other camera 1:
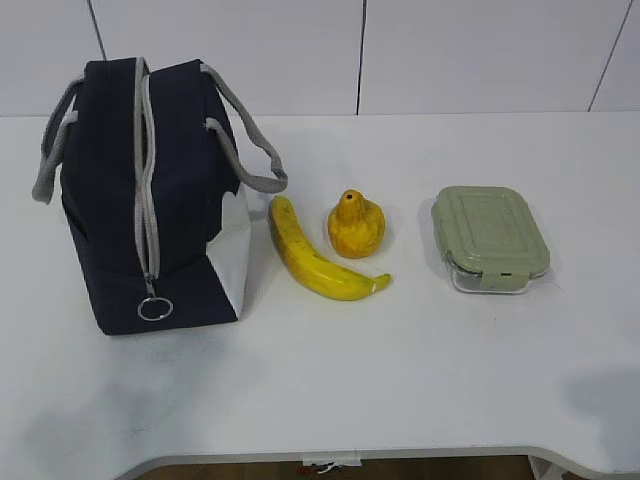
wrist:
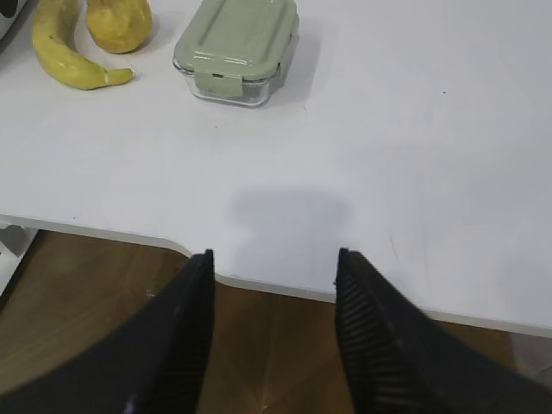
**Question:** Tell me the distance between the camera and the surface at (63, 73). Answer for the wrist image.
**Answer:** about 0.420 metres

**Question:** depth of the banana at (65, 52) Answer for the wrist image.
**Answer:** about 0.422 metres

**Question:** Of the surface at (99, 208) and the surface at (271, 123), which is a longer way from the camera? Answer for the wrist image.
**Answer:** the surface at (271, 123)

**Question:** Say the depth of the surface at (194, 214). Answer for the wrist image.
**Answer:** about 0.359 metres

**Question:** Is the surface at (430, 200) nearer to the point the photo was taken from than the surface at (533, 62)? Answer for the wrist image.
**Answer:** yes

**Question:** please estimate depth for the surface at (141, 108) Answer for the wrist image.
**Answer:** about 0.429 metres

